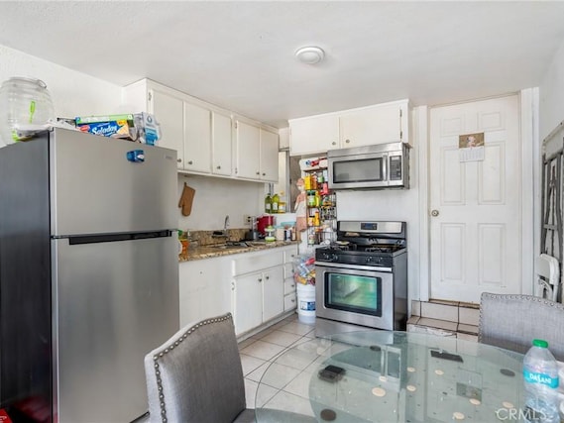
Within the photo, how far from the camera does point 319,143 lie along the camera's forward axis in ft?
11.3

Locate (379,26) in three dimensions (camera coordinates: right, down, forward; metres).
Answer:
(0.54, -1.03, 1.82)

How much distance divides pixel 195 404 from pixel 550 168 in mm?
2693

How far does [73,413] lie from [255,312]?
68.7 inches

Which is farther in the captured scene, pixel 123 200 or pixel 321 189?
pixel 321 189

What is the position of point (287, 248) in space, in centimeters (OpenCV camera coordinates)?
(6, 42, 368)

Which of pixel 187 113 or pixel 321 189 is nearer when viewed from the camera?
pixel 187 113

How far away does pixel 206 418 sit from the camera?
1042 mm

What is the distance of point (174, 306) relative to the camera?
2.09m

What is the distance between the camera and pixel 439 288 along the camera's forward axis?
328 cm

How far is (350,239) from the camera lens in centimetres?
351

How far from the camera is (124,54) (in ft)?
6.73

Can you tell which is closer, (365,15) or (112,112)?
(365,15)

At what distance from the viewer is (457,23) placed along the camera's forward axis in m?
1.81

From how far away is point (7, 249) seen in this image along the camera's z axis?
179cm

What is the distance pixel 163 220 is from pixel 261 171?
1835 mm

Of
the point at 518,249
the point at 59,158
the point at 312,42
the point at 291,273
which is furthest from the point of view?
the point at 291,273

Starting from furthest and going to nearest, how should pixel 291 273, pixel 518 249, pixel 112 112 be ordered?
pixel 291 273, pixel 518 249, pixel 112 112

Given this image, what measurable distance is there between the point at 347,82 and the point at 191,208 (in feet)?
6.15

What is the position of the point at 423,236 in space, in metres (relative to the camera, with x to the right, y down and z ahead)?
(1.39, 0.24, 3.23)

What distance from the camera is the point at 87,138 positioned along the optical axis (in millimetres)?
1648

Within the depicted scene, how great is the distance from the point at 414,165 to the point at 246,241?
78.0 inches

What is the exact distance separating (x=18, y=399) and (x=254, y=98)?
265cm
